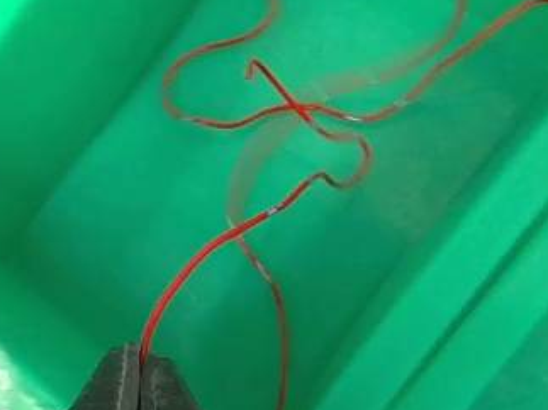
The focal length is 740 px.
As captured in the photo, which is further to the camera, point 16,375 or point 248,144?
point 248,144

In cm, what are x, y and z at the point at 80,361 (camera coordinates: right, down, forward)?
(-5.0, 4.0, 18.2)

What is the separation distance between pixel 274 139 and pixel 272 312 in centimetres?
5.3

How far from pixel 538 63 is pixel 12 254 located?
0.540 feet

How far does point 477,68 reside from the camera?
0.760 ft

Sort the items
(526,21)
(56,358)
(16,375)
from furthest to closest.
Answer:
(526,21) > (56,358) > (16,375)

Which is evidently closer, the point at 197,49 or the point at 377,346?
the point at 377,346

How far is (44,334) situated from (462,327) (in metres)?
0.102

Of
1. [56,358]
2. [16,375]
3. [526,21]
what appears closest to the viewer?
[16,375]

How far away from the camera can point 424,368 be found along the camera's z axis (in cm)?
14.1

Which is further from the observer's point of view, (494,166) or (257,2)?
(257,2)

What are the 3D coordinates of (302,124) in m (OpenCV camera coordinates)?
(0.008, -0.024, 0.230)

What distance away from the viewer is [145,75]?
0.765 ft

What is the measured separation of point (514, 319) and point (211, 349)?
10.1cm

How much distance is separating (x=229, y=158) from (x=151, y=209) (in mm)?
29

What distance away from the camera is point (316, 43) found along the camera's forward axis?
0.770 feet

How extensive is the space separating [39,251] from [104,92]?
5.4 centimetres

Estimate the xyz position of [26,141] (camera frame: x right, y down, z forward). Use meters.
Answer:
(-0.066, -0.017, 0.192)

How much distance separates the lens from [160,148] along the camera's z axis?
22.9 cm

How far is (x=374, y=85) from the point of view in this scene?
0.232m

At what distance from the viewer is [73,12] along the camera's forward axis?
6.92 inches

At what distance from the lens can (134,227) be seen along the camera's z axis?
8.86 inches

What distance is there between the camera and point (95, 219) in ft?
0.740
